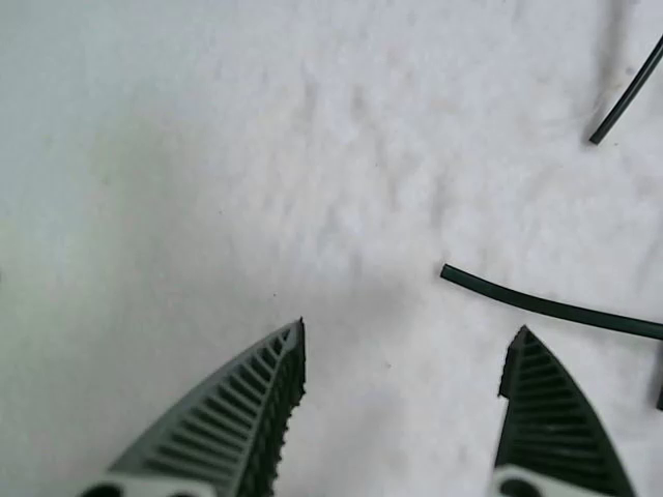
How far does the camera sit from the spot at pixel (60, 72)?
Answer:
roughly 0.19m
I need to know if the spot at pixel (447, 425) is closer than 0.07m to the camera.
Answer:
no
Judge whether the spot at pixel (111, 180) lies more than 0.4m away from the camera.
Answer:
no
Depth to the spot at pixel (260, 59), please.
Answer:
roughly 0.18m
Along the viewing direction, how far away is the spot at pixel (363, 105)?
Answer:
roughly 0.17m
